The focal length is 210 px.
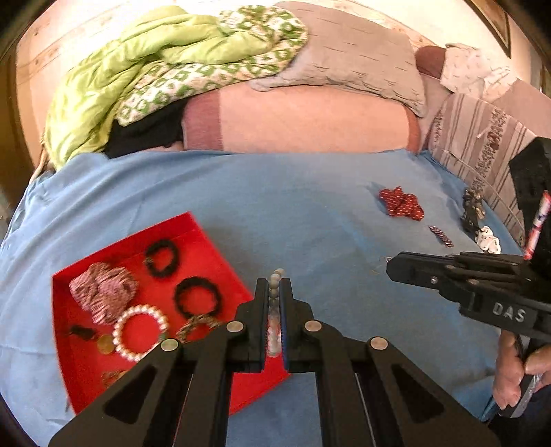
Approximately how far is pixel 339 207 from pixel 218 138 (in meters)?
0.343

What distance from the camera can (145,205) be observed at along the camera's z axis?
0.324m

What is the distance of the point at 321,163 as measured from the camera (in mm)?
483

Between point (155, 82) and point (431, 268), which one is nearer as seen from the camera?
point (431, 268)

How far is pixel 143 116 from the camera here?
0.415m

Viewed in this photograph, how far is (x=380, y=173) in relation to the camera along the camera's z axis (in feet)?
1.570

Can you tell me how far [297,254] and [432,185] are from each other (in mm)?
483

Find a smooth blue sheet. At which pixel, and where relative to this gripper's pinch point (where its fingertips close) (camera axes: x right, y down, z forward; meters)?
(293, 206), offset (0.033, -0.075, 0.224)

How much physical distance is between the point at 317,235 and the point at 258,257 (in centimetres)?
9.6

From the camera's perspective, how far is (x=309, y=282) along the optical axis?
25.1 cm

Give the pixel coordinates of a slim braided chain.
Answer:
[440, 235]

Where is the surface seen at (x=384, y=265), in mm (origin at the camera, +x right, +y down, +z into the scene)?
(161, 51, 275)

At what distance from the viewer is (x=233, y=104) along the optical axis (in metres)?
0.454

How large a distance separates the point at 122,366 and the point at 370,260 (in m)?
0.340

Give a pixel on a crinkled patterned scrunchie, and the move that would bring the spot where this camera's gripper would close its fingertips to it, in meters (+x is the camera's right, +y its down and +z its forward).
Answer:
(103, 292), offset (-0.186, 0.034, 0.039)

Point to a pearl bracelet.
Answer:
[138,332]

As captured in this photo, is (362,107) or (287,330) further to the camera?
(362,107)

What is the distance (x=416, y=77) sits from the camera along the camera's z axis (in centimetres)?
50.3

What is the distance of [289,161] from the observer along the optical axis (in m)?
0.477

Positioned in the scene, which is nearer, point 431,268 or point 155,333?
point 431,268

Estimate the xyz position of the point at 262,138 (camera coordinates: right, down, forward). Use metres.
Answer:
(-0.030, -0.236, 0.510)

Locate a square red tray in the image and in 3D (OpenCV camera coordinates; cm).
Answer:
(199,246), at (-10.0, 2.2, 27.3)
